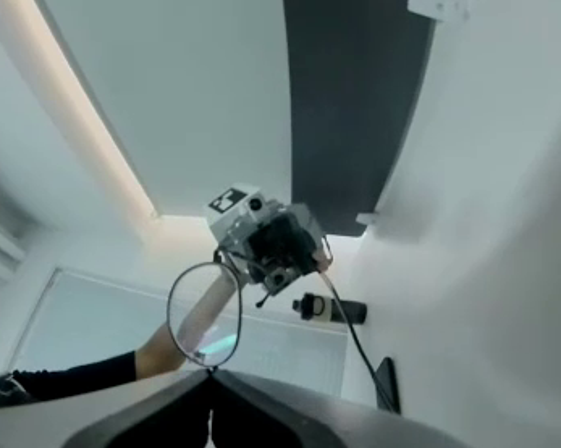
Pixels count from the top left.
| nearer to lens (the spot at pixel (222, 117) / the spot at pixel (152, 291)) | The spot at pixel (222, 117). |
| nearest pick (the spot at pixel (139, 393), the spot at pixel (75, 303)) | The spot at pixel (139, 393). |
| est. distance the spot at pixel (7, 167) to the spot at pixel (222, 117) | 114.2cm. |
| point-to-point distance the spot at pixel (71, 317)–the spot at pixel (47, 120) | 98.6cm. |
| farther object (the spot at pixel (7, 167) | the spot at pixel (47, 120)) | The spot at pixel (7, 167). |
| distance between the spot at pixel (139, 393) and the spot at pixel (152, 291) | 111.4cm. |
